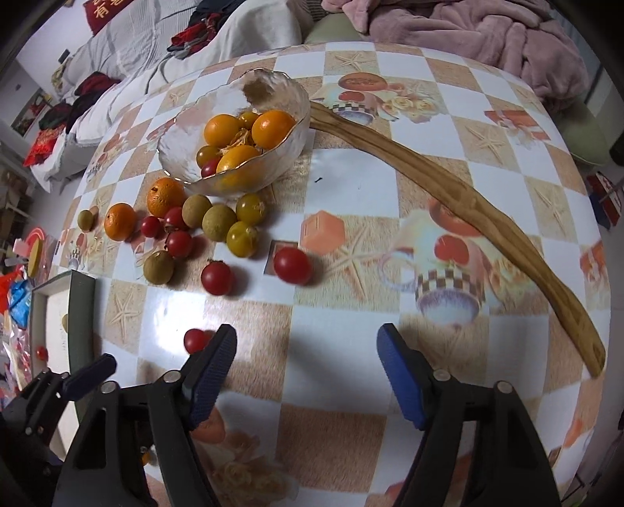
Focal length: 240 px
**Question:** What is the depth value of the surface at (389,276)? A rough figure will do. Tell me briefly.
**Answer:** The estimated depth of the surface at (389,276) from the camera is 14 centimetres.

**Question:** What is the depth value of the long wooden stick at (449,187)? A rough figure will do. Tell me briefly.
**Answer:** The estimated depth of the long wooden stick at (449,187) from the camera is 14 centimetres.

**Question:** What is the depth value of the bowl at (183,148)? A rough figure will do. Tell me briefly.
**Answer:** The estimated depth of the bowl at (183,148) from the camera is 18 centimetres.

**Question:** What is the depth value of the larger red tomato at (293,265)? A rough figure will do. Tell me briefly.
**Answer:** The estimated depth of the larger red tomato at (293,265) from the camera is 14 centimetres.

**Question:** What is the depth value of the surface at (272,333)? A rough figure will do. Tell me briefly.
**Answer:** The estimated depth of the surface at (272,333) from the camera is 15 centimetres.

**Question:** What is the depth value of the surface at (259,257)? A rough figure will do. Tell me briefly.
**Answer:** The estimated depth of the surface at (259,257) from the camera is 16 centimetres.

